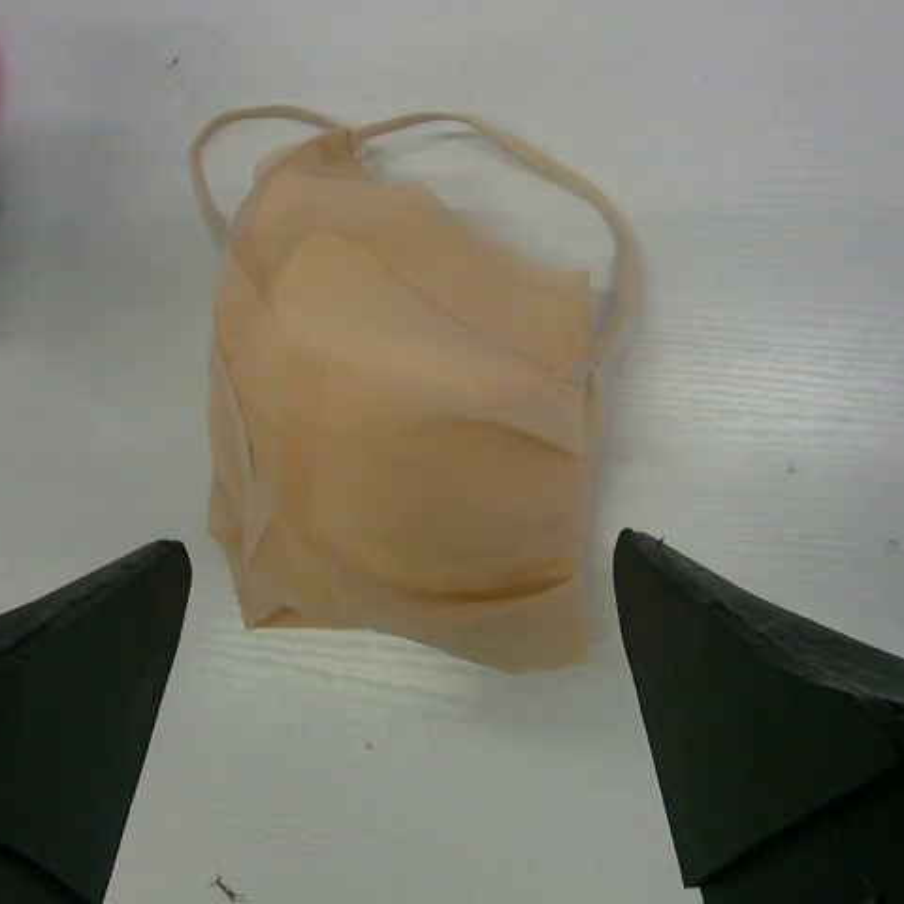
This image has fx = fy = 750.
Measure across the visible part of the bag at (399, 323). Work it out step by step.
Actual size ≈ 19.2 cm
Endpoints: (359, 626), (427, 113)
Size in pixels = √((427 - 359)² + (626 - 113)²) = 517 px
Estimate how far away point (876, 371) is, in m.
0.252
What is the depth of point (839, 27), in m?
0.253
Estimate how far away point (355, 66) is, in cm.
28.9
